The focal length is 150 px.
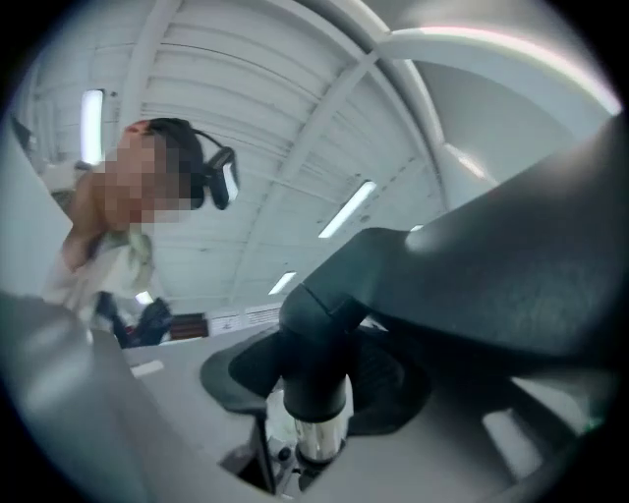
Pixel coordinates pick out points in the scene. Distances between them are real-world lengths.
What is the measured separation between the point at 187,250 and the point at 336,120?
2873 millimetres

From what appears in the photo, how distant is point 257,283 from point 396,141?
4.32m

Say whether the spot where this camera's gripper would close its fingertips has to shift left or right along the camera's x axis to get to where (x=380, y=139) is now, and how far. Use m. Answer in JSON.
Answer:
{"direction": "right", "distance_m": 0.945}

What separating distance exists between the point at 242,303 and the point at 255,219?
336.2 cm

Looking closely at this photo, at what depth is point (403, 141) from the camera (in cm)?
181.5

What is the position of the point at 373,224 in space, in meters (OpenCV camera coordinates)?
(1.504, -0.694, 3.602)

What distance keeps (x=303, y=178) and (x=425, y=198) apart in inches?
144.97

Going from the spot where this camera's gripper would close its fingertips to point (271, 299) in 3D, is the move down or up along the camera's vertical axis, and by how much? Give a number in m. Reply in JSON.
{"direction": "down", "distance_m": 1.590}

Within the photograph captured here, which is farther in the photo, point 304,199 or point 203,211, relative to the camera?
point 304,199

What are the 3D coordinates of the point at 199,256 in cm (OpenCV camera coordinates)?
(-207.3, 9.6, 224.0)

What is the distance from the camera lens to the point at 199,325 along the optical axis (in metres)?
3.42

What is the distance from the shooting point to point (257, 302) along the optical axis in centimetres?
450.3

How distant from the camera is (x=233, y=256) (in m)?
2.63

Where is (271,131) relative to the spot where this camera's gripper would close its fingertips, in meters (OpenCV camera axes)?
(-0.444, -1.306, 1.145)

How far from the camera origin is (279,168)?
164.4 cm

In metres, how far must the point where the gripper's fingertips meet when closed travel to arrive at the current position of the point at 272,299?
5.24

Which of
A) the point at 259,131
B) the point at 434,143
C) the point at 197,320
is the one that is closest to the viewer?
the point at 259,131

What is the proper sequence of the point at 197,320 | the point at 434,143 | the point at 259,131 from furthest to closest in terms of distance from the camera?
the point at 197,320, the point at 434,143, the point at 259,131

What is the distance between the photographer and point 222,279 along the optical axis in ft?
10.05

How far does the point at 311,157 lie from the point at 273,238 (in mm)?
1525

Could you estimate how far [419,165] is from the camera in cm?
211.7

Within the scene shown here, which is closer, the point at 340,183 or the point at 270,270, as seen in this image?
the point at 340,183

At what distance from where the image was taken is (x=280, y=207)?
7.047 ft

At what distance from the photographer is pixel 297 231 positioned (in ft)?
9.00

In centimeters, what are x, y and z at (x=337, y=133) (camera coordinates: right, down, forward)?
(27.1, -143.5, 149.6)

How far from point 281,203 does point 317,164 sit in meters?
0.76
